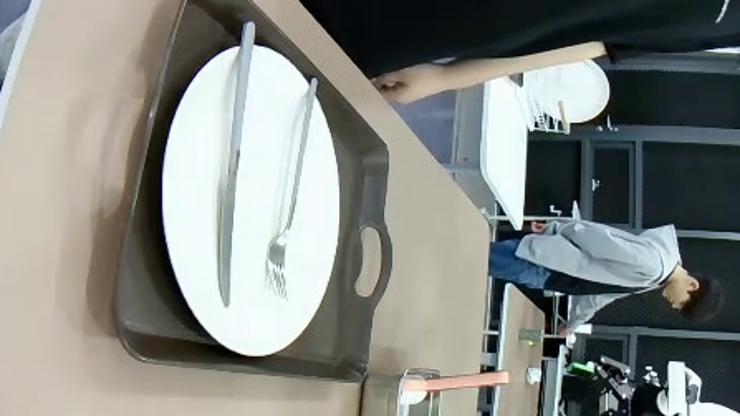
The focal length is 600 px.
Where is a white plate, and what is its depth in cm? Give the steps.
Location: (260, 325)
Opposite edges: (250, 65), (250, 355)
Size in the image = 355 - 65 = 290 px
True size ~ 23.8 cm
Distance = focal length * true size / size in the image = 600 * 23.8 / 290 = 49.2 cm
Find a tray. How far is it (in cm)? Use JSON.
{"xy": [161, 330], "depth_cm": 40.4}
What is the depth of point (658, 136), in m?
4.237
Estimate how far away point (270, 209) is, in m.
0.508
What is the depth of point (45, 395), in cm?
30.7
